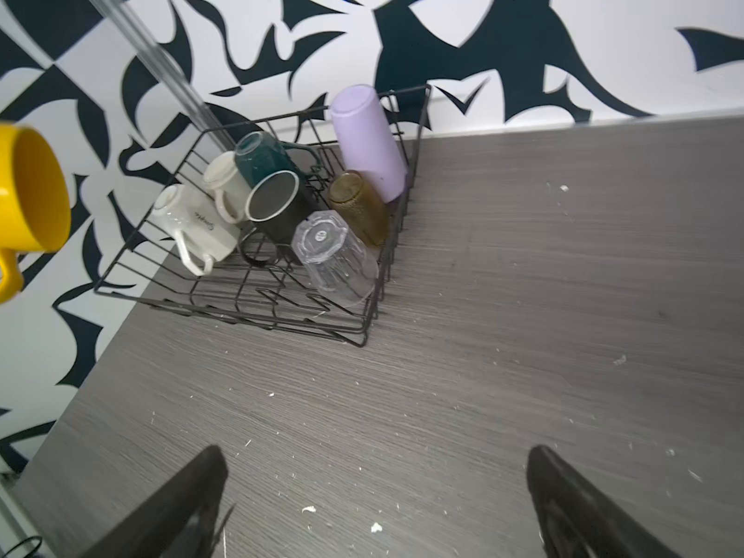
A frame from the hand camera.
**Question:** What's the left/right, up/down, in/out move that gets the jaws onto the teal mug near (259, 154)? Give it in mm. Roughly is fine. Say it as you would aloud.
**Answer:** One hundred seventy-eight millimetres left, then forty-one millimetres up, then four hundred four millimetres forward

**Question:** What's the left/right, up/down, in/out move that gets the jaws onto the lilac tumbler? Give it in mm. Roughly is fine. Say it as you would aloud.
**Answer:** Twenty-one millimetres left, then forty-five millimetres up, then three hundred sixty-seven millimetres forward

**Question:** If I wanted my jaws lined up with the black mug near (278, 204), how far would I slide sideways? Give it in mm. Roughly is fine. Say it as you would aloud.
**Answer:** One hundred thirty-three millimetres left

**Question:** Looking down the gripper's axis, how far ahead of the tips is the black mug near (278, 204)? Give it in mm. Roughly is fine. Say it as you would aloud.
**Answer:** Three hundred eighteen millimetres

